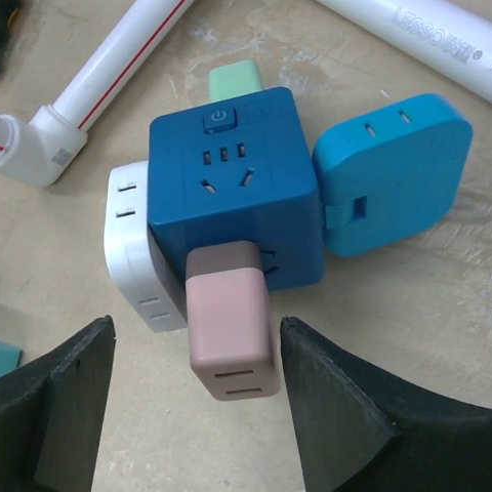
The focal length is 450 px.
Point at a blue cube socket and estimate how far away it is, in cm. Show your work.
Pixel: (232, 185)
Edge pixels: (148, 215), (317, 181)
Span in pixels = √((317 − 148)² + (215 − 181)²) = 172 px
Real span ≈ 5.8 cm
Distance from the camera = focal length × real span / span in pixels = 450 × 5.8 / 172 = 15.2 cm
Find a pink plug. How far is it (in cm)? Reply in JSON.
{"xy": [232, 354], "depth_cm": 13.4}
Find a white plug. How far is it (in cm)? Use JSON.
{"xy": [141, 274], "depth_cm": 15.5}
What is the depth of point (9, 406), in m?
0.074
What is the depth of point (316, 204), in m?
0.149
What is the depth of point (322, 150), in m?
0.157
